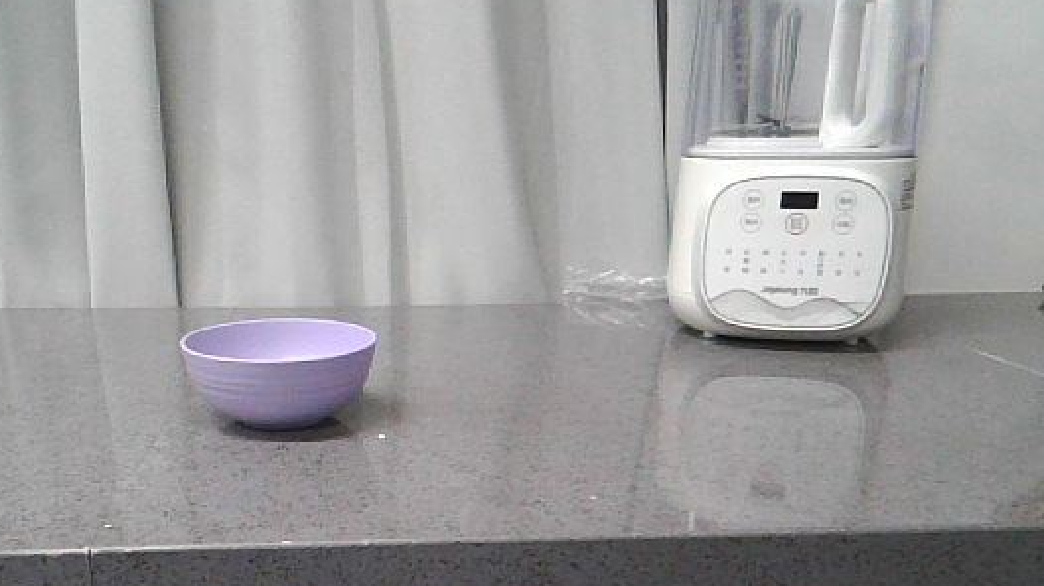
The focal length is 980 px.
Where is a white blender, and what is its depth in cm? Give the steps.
Location: (804, 95)
Endpoints: (687, 142), (914, 165)
Size in the image = sqrt((914 - 687)**2 + (165 - 142)**2) = 228 px
True size ~ 22.1 cm
Distance = focal length * true size / size in the image = 980 * 22.1 / 228 = 95.0 cm
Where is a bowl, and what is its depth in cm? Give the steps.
Location: (269, 371)
Endpoints: (188, 373), (368, 373)
Size in the image = 368 - 188 = 180 px
True size ~ 11.7 cm
Distance = focal length * true size / size in the image = 980 * 11.7 / 180 = 63.7 cm
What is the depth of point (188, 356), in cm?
64.0
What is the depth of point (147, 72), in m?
1.016
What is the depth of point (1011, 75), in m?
1.073
